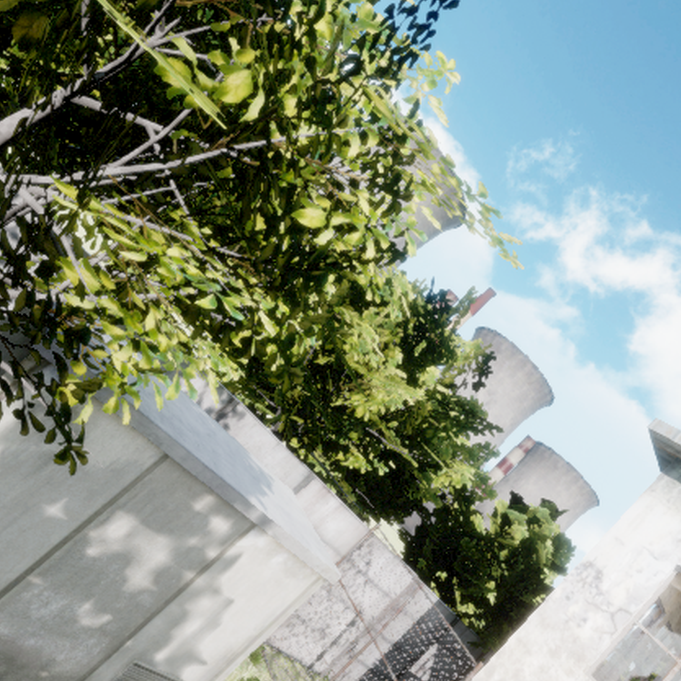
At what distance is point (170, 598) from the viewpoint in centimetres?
721

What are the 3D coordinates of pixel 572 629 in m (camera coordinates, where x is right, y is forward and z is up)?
(4.43, 9.74, -5.45)

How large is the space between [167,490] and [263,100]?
503 cm

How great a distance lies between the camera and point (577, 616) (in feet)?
32.2

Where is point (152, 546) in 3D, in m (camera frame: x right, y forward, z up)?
(-2.25, 6.79, -2.50)

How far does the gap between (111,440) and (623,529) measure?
32.0 feet

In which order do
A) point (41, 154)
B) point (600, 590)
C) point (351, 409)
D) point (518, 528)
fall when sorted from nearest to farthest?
point (41, 154), point (600, 590), point (351, 409), point (518, 528)

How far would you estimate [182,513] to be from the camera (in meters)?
6.79

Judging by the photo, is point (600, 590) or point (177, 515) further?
point (600, 590)

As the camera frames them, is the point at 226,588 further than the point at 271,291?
Yes

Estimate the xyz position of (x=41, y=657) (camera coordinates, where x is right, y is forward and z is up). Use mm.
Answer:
(-3462, 6725, -3707)

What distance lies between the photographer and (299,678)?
14.0m

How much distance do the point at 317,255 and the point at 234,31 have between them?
822 centimetres

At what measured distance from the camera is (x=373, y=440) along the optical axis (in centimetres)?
1299

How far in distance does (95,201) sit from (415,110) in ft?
6.97

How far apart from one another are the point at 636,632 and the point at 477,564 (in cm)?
553

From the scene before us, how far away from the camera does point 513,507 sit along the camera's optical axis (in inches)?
781

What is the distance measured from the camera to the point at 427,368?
44.4 feet

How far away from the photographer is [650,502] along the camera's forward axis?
34.1 feet

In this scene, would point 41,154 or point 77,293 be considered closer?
point 77,293

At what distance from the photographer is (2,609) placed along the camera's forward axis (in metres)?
6.29

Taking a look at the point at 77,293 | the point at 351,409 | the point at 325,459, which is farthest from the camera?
the point at 325,459

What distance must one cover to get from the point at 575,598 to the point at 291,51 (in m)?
11.0
